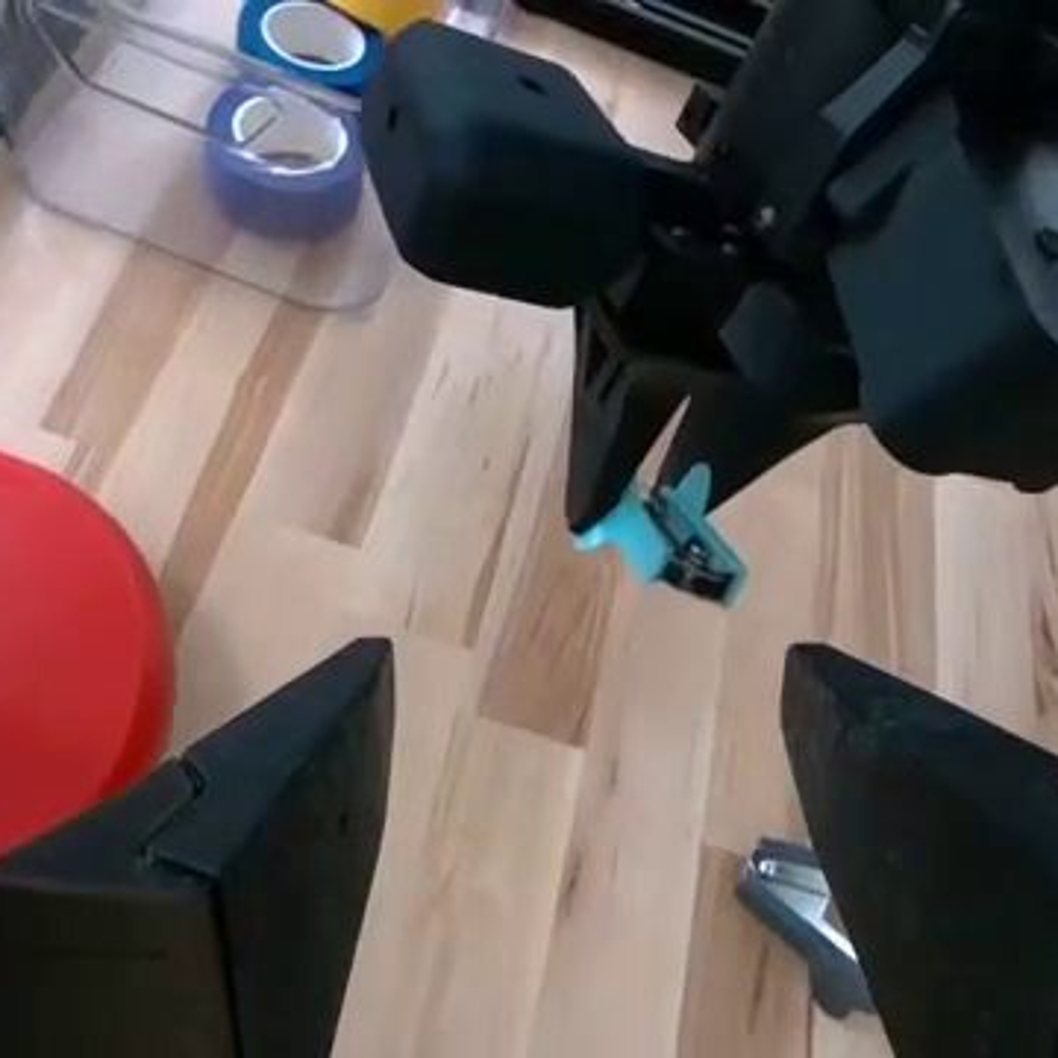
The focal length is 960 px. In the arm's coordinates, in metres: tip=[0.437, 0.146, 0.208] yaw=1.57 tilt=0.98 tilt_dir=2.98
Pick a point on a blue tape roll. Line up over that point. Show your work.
Blue tape roll: pixel (298, 130)
Going straight down, the gripper lands at: (379, 995)
Offset right in the image ≈ -0.060 m
Offset up in the image ≈ 0.253 m
Image right, in the arm's axes = (cos(yaw), sin(yaw)) = (cos(1.57), sin(1.57)) = (0.001, 1.000)
Image up, in the arm's axes = (-sin(yaw), cos(yaw)) = (-1.000, 0.001)
Move = offset right * image right + offset up * image up = -0.060 * (0.001, 1.000) + 0.253 * (-1.000, 0.001) = (-0.253, -0.060) m
New position = tip + move = (0.437, 0.146) + (-0.253, -0.060) = (0.184, 0.086) m
Length of the move = sqrt((-0.253)^2 + (-0.060)^2) = 0.260 m
Lined up before moving (within 0.02 m)? 0.260 >= 0.02, so no
